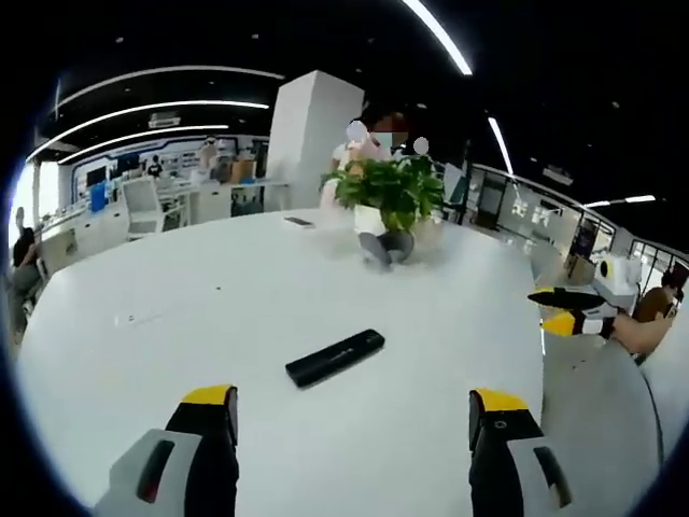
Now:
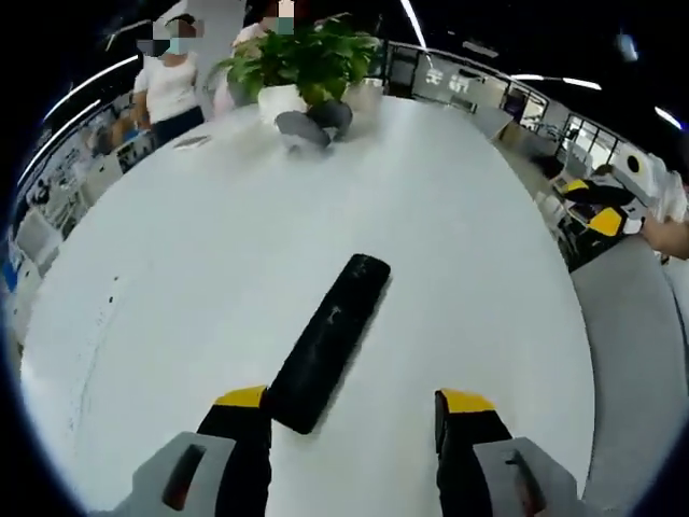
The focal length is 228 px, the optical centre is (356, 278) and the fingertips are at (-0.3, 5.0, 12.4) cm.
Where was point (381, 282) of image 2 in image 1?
[376, 347]
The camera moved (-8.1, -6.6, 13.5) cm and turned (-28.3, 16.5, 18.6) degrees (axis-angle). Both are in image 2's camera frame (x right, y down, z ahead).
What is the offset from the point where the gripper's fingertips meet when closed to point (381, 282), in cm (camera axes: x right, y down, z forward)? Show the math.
Match in image 1: (376, 347)
Lens distortion: small
Without the rotation = (376, 347) rotated by (28.3, -16.5, -18.6) degrees = (312, 234)
Parallax in x = 312 - 381 = -69 px
Pixels from centre = 312 - 356 = -44 px
Depth = (focal length × move right - pixels from centre × move ahead) / parallax = (228 × (-8.1) - (-44) × 13.5) / (-69) = (-1846.8 - (-594)) / (-69) = -1252.8 / (-69) = 18.2 cm
Right of the camera = (x - centre x) × depth / focal length = (381 - 356) × 18.2 / 228 = 2.0 cm
Down from the camera = (y - centre y) × depth / focal length = (282 - 278) × 18.2 / 228 = 0.3 cm
Offset = (right, down, depth) - fingertips = (2.0, 0.3, 18.2) - (-0.3, 5.0, 12.4) = (2.3, -4.7, 5.8) cm
Would the fingertips close on that exact spot? no
